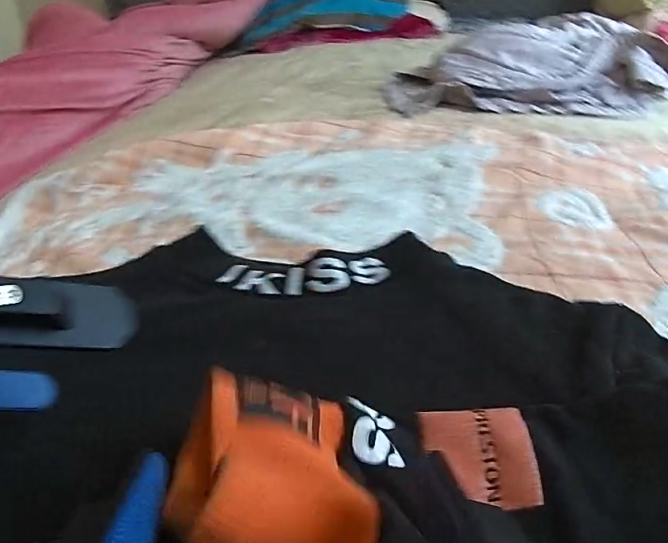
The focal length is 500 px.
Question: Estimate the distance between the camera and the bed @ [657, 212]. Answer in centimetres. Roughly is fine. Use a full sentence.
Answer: Seen from the camera, the bed @ [657, 212] lies at a depth of 34 cm.

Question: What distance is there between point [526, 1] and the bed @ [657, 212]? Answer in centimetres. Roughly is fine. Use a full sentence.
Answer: The straight-line distance between point [526, 1] and the bed @ [657, 212] is 166 cm.

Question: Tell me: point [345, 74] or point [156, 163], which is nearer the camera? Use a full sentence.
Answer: Between point [345, 74] and point [156, 163], the one more in the foreground is point [156, 163].

